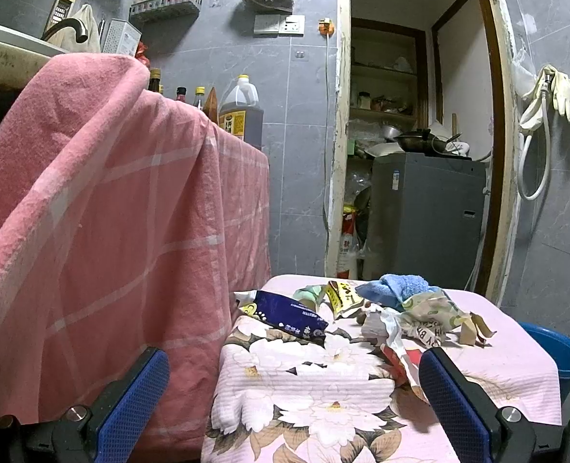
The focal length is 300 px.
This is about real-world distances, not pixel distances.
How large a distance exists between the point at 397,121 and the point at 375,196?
862mm

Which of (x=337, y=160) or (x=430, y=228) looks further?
(x=430, y=228)

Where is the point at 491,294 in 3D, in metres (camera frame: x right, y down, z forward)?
(0.864, 0.237, 0.998)

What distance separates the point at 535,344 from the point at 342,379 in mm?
319

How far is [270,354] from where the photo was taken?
11.63 inches

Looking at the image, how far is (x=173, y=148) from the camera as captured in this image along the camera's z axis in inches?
9.38

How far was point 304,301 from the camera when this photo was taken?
0.383 metres

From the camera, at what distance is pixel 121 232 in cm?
20.6

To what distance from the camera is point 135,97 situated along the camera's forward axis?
10.3cm

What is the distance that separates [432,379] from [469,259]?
1.549 metres

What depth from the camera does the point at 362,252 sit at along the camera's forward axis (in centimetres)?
192.4

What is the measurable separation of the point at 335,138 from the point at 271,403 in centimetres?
84.8

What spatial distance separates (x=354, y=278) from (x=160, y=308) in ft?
5.754

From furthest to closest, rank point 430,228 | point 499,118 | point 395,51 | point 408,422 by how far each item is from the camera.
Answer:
point 395,51 > point 430,228 > point 499,118 > point 408,422

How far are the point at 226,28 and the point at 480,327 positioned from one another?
1117 mm

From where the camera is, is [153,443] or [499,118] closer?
[153,443]

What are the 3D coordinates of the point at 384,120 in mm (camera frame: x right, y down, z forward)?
(762, -883, 2108)

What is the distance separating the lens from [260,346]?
1.016 ft

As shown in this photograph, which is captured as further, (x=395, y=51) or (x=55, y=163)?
(x=395, y=51)

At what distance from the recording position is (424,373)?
0.317 ft

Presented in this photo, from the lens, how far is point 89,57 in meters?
0.103

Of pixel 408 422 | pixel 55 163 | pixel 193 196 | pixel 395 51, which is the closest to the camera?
pixel 55 163

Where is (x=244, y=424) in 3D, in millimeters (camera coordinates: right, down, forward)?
(-35, 160, 209)
